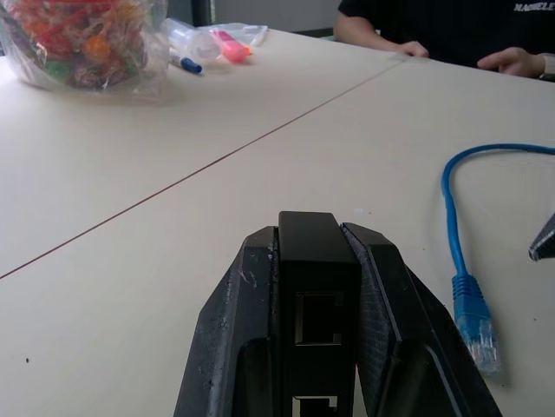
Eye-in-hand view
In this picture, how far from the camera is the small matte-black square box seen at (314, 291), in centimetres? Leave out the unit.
7.1
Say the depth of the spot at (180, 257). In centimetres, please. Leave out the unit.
15.7
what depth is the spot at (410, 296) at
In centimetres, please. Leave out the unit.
6.3
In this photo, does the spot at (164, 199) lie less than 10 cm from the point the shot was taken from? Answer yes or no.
no
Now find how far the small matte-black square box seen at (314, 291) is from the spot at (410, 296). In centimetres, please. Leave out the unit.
1.9
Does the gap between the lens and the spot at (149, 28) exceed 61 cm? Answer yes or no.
no
